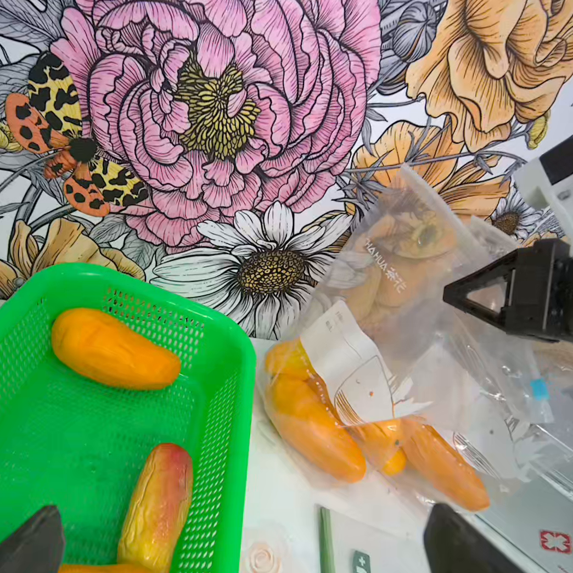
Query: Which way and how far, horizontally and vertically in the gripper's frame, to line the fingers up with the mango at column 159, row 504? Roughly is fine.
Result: 3 in left and 8 in down
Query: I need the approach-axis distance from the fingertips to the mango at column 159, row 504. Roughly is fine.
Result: approximately 7 in
